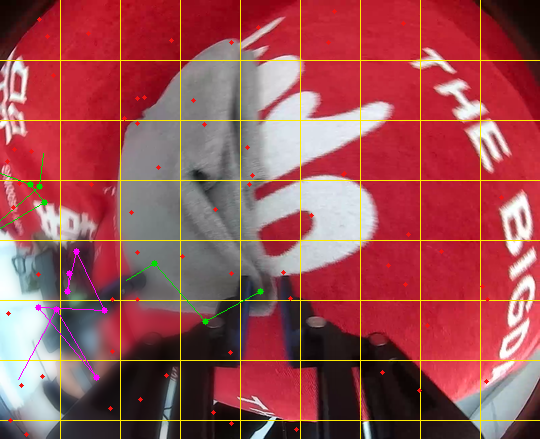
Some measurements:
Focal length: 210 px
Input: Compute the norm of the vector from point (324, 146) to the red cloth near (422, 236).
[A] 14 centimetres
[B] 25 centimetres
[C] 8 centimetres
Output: [C] 8 centimetres
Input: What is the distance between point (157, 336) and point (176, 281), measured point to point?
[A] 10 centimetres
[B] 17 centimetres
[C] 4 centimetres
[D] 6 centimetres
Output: [A] 10 centimetres
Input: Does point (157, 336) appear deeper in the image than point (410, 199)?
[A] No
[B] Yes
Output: [A] No
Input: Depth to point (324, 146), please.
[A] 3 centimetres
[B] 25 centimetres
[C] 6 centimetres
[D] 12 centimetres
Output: [D] 12 centimetres
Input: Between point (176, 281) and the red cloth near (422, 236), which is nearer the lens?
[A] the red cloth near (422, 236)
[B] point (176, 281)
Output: [A] the red cloth near (422, 236)
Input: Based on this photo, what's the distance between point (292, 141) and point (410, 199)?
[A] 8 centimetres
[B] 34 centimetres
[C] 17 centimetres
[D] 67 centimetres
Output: [A] 8 centimetres
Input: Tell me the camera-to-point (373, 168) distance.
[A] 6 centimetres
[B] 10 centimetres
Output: [B] 10 centimetres
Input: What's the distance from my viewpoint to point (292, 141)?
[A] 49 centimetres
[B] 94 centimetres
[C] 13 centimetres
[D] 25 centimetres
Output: [C] 13 centimetres
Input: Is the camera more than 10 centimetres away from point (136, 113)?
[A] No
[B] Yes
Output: [B] Yes
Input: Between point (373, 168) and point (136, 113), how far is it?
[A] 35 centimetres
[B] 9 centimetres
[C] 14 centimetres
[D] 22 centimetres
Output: [A] 35 centimetres
